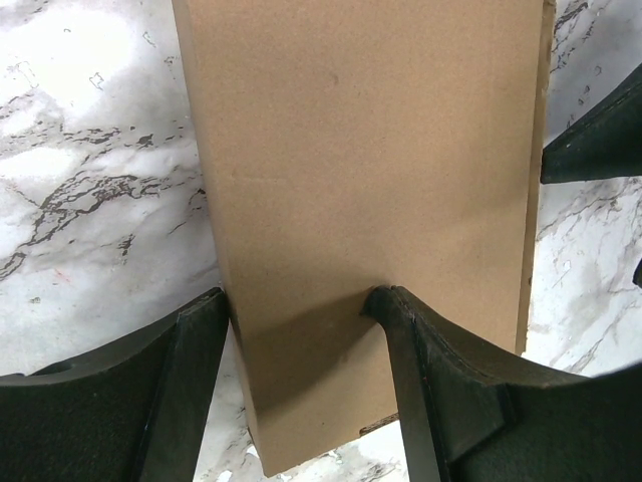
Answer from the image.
(1) I need to line up with the box seen at (371, 150). How far sideways (mm)? Tell me briefly.
Solution: 23 mm to the right, approximately.
(2) What's the approach-axis offset to the box seen at (371, 150) from the fingertips (mm)? Tell me briefly.
Solution: 25 mm.
